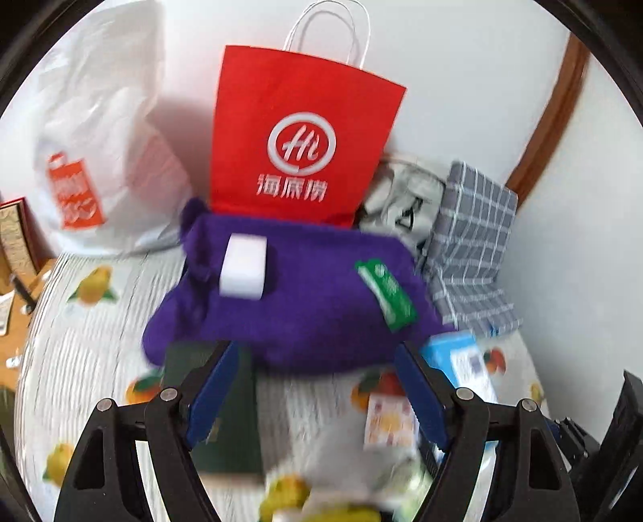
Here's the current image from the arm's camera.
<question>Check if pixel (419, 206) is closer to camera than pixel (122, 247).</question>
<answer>nope</answer>
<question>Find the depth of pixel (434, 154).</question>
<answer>approx. 43.4 cm</answer>
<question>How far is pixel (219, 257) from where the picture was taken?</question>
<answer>approx. 31.5 cm</answer>
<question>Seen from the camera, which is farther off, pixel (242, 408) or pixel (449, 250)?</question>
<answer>pixel (449, 250)</answer>
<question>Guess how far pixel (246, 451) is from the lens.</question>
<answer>approx. 14.0 cm</answer>
